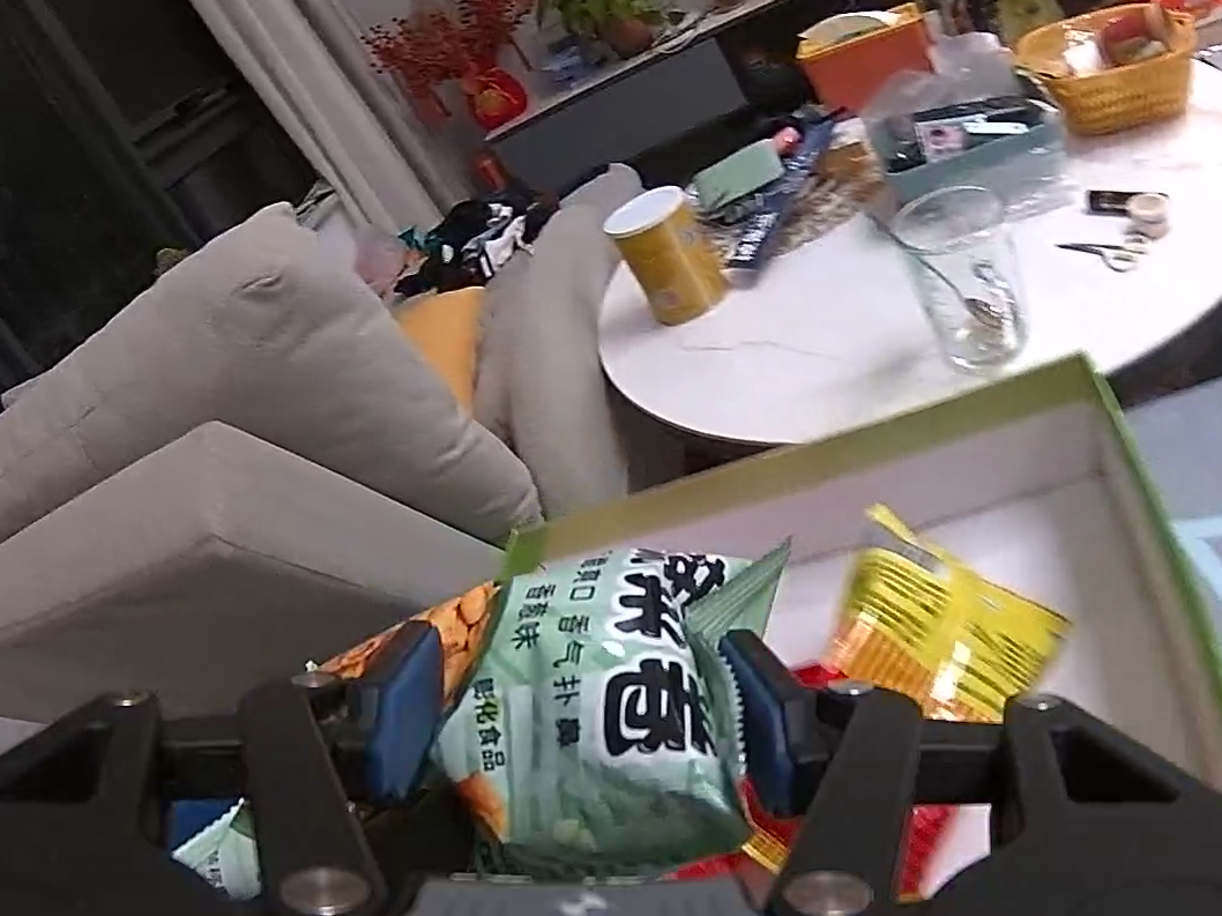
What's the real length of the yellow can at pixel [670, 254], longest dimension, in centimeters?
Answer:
13.1 centimeters
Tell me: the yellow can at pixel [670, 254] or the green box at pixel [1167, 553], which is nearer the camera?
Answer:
the green box
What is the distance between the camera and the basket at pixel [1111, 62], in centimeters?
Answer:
64.2 centimeters
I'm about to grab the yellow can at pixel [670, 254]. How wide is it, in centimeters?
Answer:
8.0 centimeters
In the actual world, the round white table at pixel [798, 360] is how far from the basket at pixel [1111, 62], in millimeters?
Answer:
443 millimeters
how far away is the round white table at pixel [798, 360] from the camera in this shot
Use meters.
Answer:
0.681 meters
